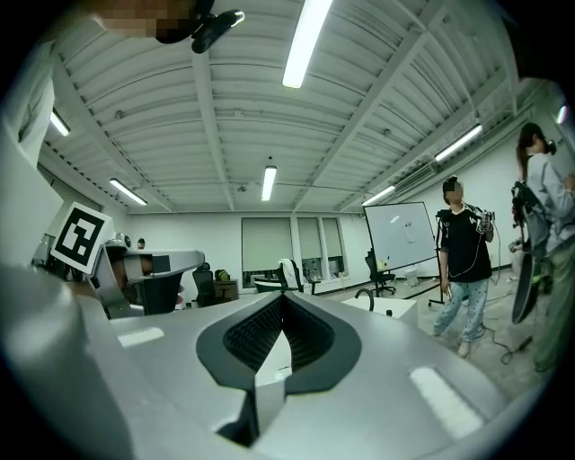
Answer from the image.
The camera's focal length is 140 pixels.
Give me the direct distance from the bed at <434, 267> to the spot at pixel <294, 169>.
No bed visible.
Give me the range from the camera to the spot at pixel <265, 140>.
1.84 m.
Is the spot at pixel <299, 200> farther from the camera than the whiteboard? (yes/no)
Yes.
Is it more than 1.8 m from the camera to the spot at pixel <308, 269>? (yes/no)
Yes.
